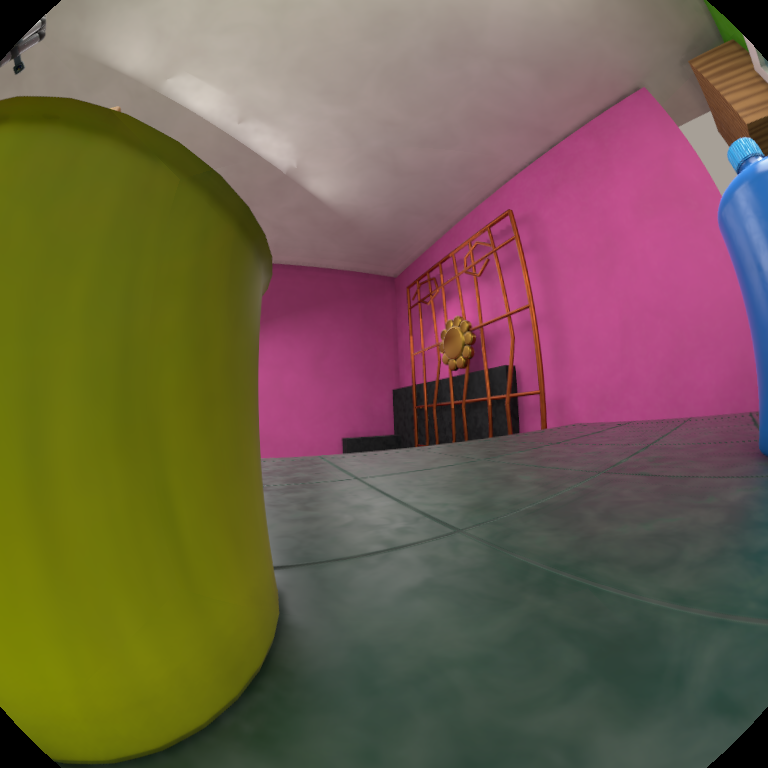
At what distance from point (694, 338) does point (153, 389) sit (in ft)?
5.202

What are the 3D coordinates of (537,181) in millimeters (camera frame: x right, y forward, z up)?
(1020, 1511, 1346)

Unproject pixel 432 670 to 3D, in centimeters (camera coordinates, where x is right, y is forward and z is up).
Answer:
(2.0, 8.3, -11.7)

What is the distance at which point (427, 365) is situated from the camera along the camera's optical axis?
113.21 inches

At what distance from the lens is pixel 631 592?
96 millimetres

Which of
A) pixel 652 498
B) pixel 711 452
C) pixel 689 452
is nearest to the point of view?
pixel 652 498

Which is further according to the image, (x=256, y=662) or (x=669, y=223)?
(x=669, y=223)

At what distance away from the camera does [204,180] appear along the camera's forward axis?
0.072m

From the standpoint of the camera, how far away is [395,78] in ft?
3.216

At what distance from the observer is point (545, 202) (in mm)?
1491

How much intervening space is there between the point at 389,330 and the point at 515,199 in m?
2.041

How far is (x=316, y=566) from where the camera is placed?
185mm

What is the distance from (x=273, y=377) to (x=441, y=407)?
1.639 meters

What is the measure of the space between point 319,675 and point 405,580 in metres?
0.094

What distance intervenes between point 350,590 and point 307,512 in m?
0.172

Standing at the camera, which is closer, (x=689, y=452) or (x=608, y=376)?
(x=689, y=452)

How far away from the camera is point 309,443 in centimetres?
293.3

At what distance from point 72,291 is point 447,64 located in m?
1.813

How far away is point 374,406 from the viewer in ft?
10.692

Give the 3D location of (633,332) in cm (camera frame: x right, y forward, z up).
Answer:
(120.2, 109.3, 24.8)

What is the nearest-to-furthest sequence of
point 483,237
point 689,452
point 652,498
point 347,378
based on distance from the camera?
point 652,498 → point 689,452 → point 483,237 → point 347,378

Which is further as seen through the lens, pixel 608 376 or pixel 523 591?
pixel 608 376

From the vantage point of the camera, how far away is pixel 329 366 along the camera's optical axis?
10.188 feet
